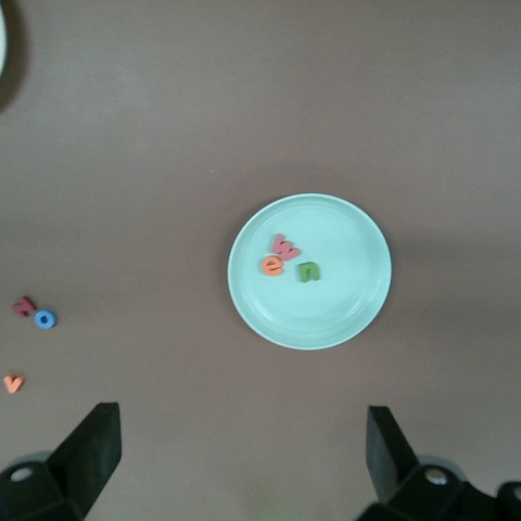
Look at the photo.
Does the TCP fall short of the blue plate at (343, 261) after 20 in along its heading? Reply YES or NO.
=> NO
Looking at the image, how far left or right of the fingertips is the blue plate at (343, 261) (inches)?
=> right: 3.9 in
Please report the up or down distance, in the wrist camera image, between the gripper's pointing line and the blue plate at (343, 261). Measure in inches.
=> up: 0.7 in
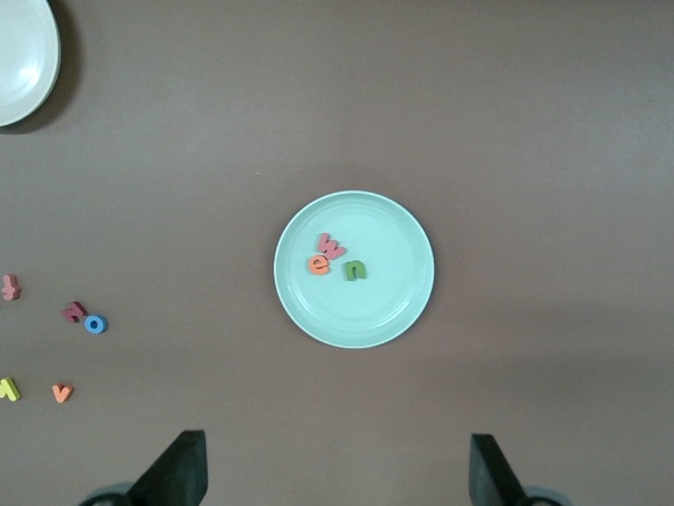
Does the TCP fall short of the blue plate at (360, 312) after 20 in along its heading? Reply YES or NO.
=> NO
